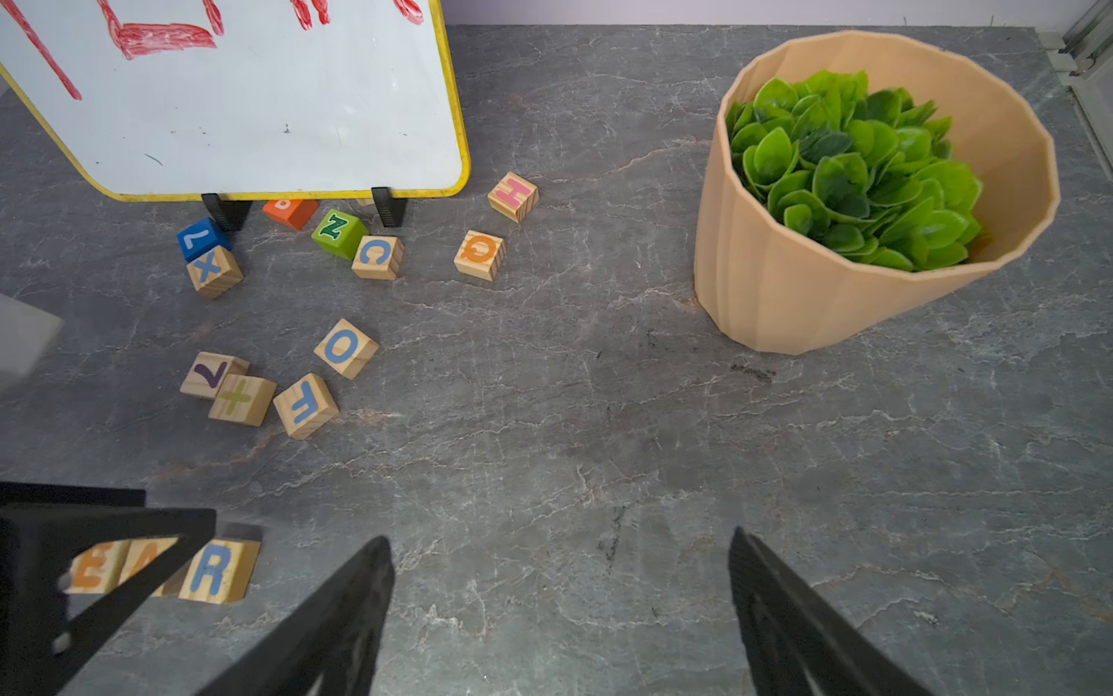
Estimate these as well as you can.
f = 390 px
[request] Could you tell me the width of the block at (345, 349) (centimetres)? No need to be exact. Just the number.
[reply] 3
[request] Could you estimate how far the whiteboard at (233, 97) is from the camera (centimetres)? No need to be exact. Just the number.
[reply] 28
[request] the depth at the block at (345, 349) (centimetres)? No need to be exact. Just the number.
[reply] 28
